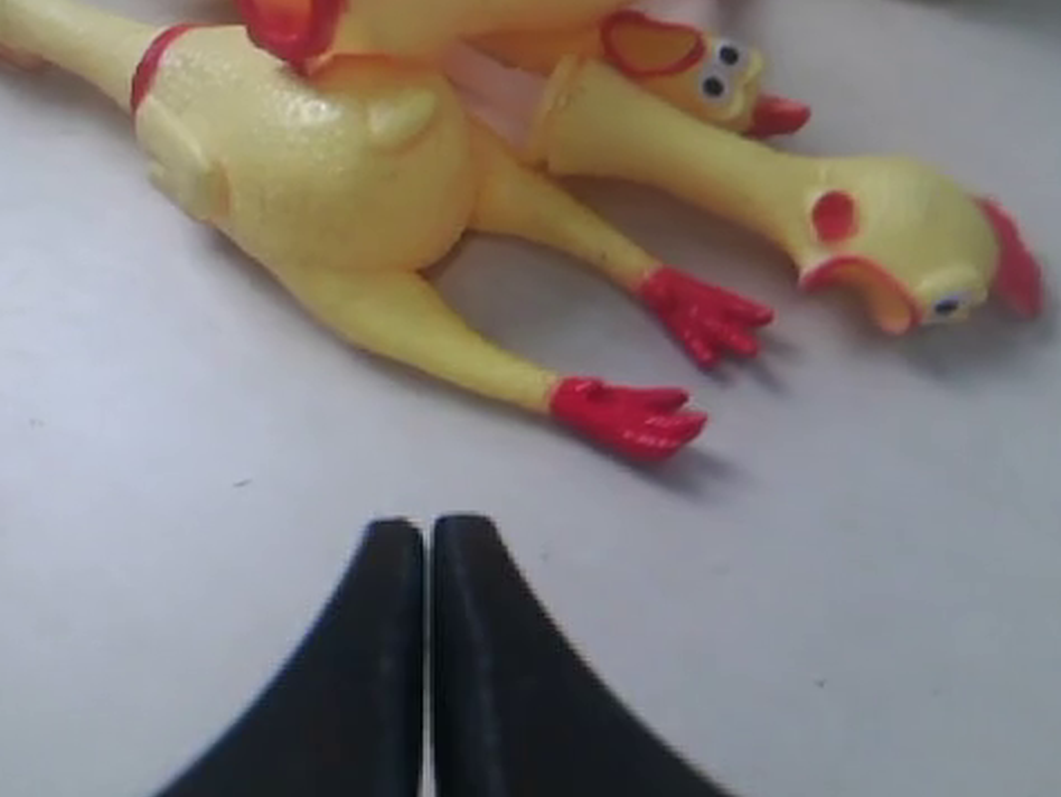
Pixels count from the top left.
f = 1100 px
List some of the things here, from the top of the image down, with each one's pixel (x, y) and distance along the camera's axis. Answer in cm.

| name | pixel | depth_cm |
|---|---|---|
| yellow rubber chicken | [712, 79] | 36.4 |
| yellow rubber chicken | [918, 247] | 33.7 |

